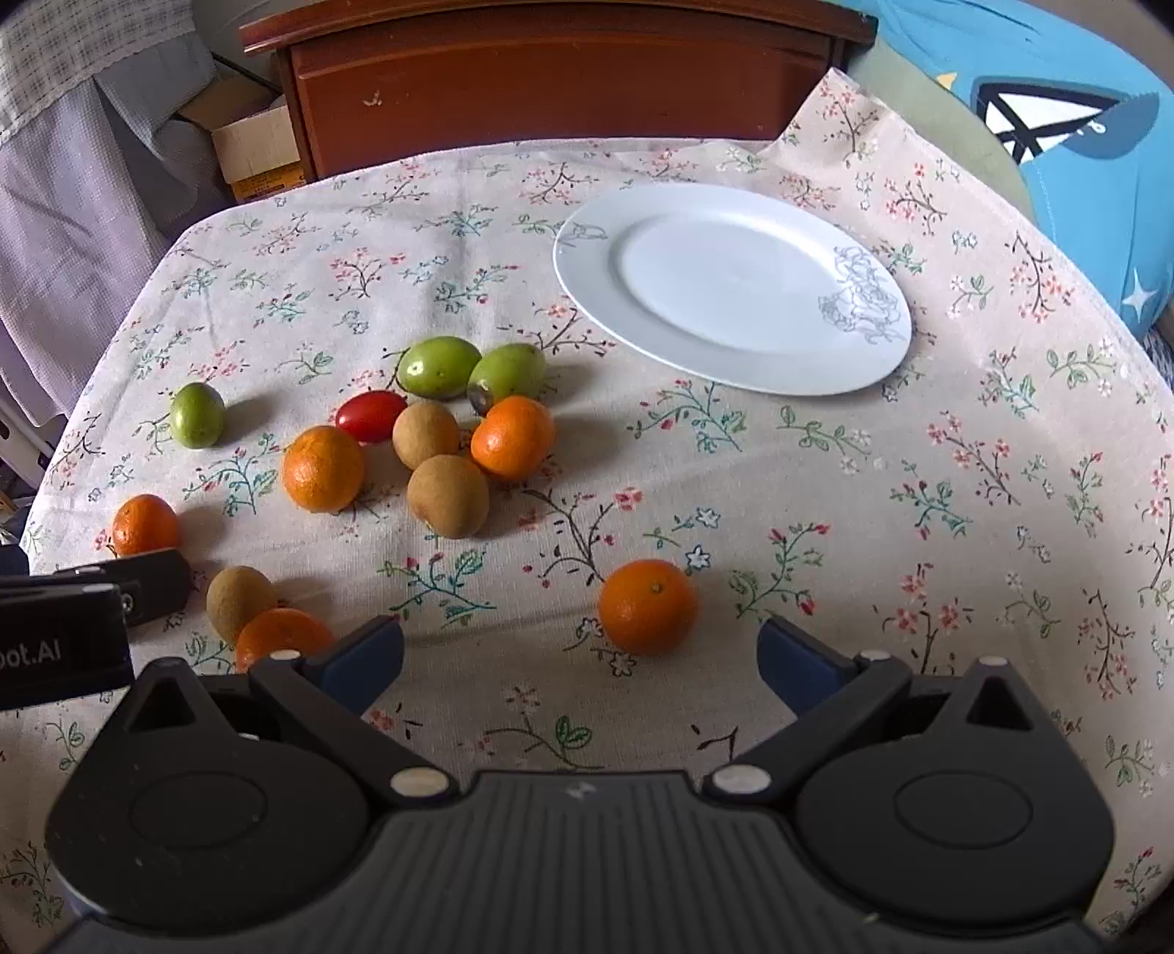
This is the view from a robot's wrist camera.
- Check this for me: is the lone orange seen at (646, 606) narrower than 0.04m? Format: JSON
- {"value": true}
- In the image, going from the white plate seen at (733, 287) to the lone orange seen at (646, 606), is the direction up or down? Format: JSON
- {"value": "down"}
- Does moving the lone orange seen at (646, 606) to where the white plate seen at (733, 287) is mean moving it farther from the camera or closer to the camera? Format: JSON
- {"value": "farther"}
